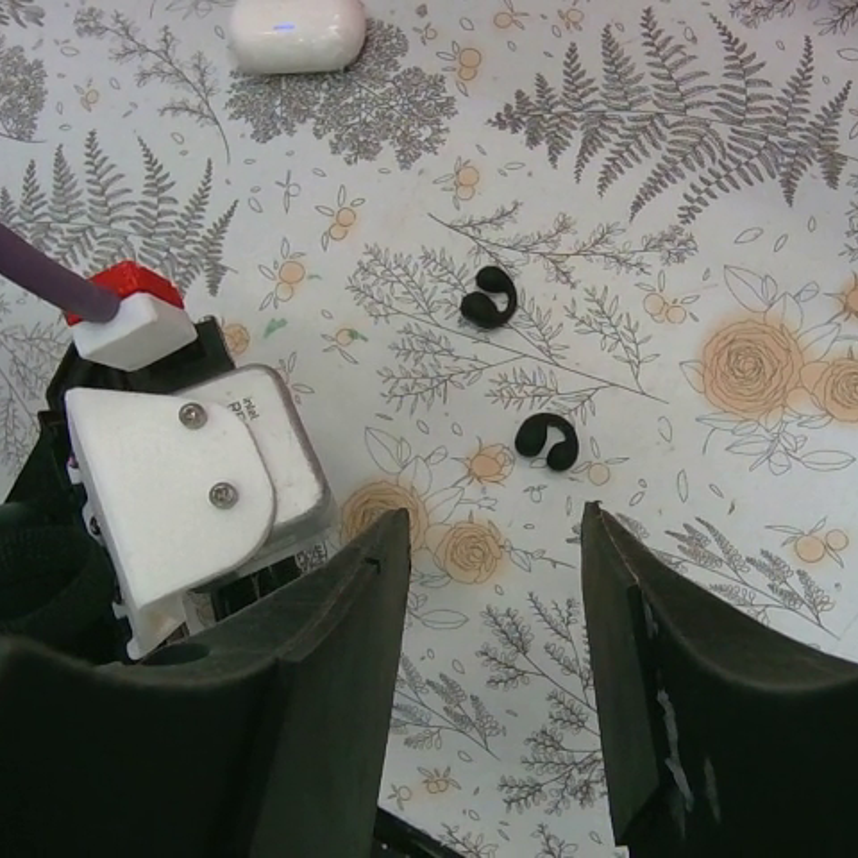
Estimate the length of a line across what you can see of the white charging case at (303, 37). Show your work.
Physical size ≈ 6.5 cm
Edge pixels: (229, 37), (365, 37)
Size in pixels = 365 - 229 = 136 px
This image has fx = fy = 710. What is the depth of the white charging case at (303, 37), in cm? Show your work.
Depth = focal length × physical size / size in pixels = 710 × 6.5 / 136 = 33.9 cm
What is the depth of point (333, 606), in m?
0.092
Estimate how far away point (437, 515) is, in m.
0.308
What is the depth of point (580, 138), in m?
0.318
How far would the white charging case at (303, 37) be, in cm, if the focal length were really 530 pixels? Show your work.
Depth = focal length × physical size / size in pixels = 530 × 6.5 / 136 = 25.3 cm
